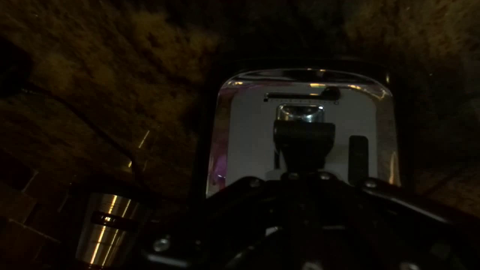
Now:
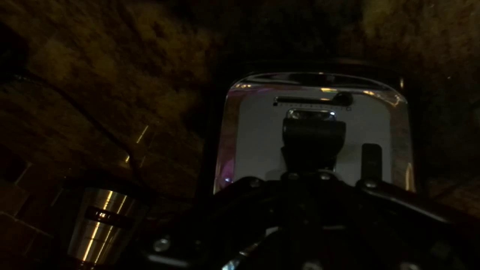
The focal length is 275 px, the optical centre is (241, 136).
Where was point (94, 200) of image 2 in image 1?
[99, 205]
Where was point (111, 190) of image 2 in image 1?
[115, 195]
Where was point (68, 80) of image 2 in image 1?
[70, 90]
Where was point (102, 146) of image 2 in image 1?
[105, 152]
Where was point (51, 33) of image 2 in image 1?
[52, 47]
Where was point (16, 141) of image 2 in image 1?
[22, 151]
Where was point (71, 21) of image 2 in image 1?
[71, 36]
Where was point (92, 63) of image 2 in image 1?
[92, 74]
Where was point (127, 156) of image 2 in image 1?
[130, 161]
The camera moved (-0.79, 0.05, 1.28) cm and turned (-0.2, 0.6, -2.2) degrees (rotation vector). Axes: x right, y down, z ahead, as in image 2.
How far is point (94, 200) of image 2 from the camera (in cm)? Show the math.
Same point in image 1: (99, 205)
Lens distortion: small
Without the rotation = (99, 205) rotated by (0.2, -0.6, 2.2) degrees = (93, 199)
Shift in x = 93 - 94 = -1 px, too small to triangulate
Depth ≈ 49.4 cm
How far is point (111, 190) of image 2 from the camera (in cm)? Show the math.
Same point in image 1: (115, 195)
Lens distortion: small
Without the rotation = (115, 195) rotated by (0.2, -0.6, 2.2) degrees = (109, 189)
Shift in x = 109 - 111 = -2 px, too small to triangulate
Depth ≈ 50.6 cm
